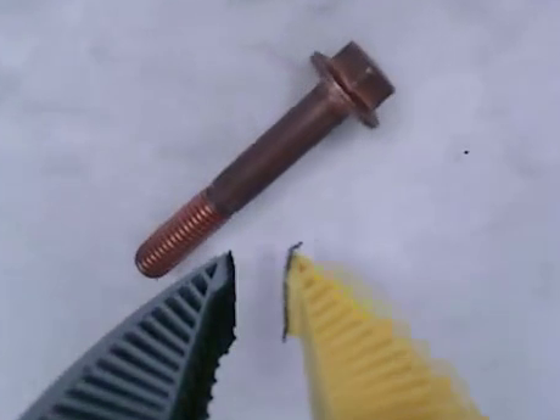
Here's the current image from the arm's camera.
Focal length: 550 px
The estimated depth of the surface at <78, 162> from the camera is 13.8 cm.
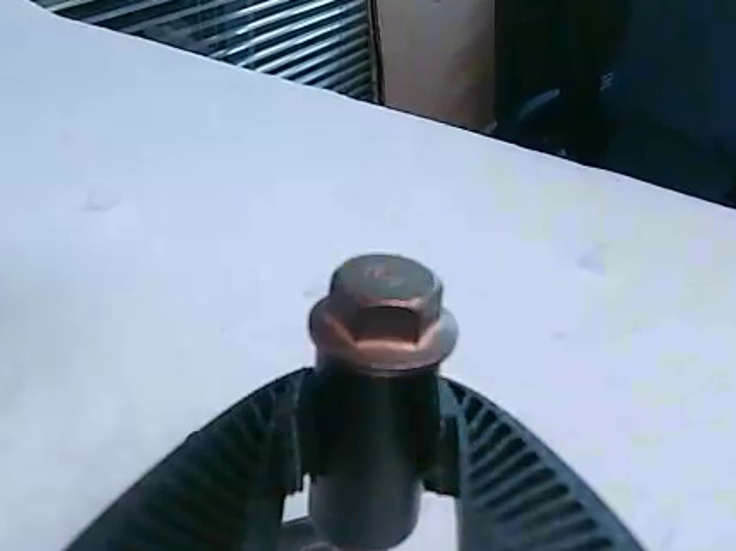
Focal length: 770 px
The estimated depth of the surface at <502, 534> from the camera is 9.2 cm.
